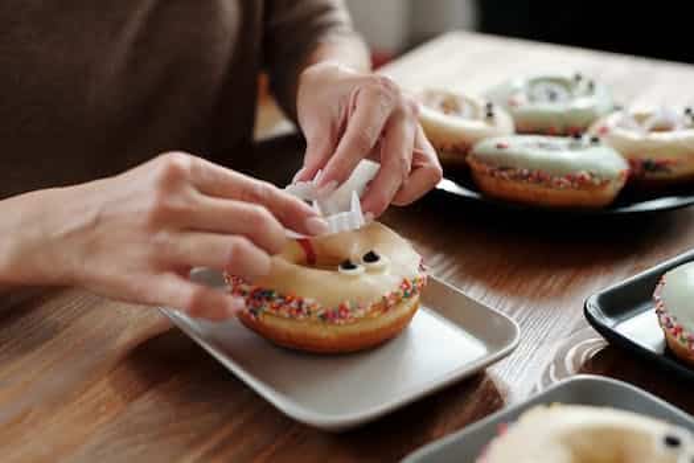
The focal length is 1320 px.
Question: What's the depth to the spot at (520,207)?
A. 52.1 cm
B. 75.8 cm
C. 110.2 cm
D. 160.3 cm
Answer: B. 75.8 cm

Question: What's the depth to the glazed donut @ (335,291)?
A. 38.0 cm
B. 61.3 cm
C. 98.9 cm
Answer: B. 61.3 cm

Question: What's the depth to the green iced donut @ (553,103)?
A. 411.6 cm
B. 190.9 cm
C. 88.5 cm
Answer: C. 88.5 cm

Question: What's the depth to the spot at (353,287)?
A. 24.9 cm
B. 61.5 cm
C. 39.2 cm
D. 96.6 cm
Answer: B. 61.5 cm

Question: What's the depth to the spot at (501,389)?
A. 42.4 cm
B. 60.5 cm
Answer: B. 60.5 cm

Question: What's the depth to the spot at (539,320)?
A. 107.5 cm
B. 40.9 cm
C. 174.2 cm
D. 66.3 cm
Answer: D. 66.3 cm

